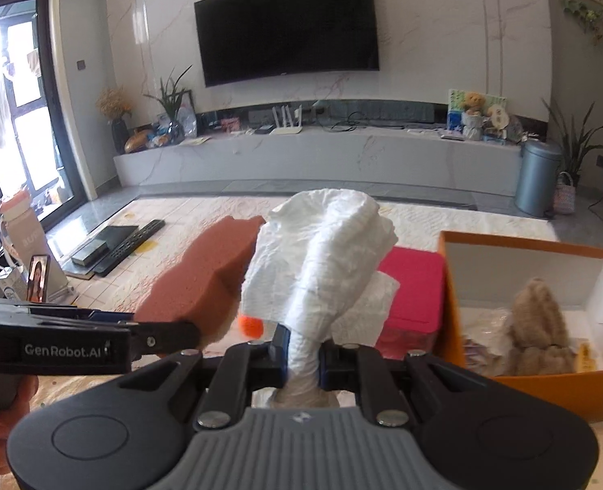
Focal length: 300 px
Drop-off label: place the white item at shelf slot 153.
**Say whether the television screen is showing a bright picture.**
No, it is dark.

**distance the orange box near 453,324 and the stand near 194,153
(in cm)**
Around 211 cm, point to point.

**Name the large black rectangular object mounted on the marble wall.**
It is a flat-screen television.

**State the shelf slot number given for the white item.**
Slot 153

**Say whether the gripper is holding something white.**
Yes, it is.

